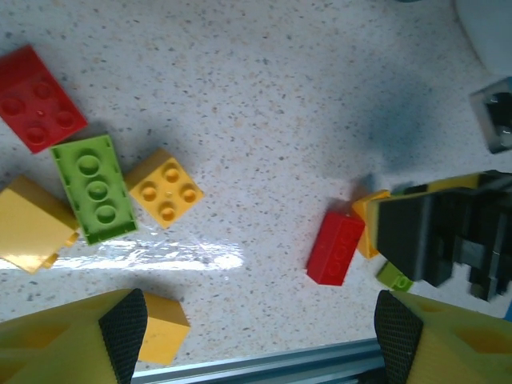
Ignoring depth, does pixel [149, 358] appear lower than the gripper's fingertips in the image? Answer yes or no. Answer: yes
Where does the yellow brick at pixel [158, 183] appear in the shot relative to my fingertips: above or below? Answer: above
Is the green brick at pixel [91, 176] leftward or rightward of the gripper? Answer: left
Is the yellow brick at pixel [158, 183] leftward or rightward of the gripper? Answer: left
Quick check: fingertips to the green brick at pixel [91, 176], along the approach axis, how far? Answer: 10 cm
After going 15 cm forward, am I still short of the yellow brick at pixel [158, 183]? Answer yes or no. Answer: no
